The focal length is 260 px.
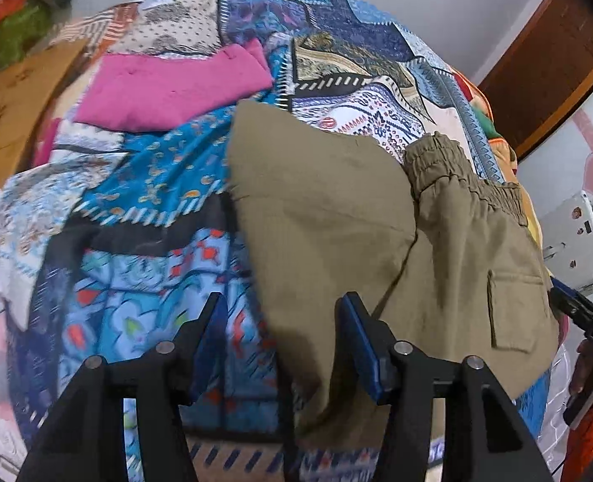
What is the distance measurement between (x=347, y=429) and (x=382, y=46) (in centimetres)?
62.1

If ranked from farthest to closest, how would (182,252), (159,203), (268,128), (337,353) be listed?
1. (159,203)
2. (182,252)
3. (268,128)
4. (337,353)

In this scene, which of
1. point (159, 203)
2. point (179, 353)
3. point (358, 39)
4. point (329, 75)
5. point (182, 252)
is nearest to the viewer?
point (179, 353)

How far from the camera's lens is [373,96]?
215 millimetres

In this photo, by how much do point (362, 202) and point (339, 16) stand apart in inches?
23.09

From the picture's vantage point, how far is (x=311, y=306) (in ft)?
0.36

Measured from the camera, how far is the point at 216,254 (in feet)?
0.47

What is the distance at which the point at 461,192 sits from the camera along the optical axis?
14.2cm

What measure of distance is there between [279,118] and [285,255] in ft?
0.27

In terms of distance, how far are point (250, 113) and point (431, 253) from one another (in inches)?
5.14

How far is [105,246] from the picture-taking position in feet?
0.56

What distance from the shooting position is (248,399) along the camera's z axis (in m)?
0.10

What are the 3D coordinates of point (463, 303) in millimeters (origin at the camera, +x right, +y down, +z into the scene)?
(95, 36, 120)

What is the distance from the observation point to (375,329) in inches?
3.40

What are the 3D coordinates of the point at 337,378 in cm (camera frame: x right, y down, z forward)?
(1.8, 5.9, 9.9)

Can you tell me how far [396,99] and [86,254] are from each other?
1.154 ft

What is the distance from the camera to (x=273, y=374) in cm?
11.2

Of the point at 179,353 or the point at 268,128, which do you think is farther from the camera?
the point at 268,128

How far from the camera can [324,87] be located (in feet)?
0.80

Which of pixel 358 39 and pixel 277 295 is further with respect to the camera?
pixel 358 39

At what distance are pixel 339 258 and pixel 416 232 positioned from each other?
2.27 inches

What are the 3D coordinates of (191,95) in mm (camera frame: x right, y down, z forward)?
(-123, -172, 251)
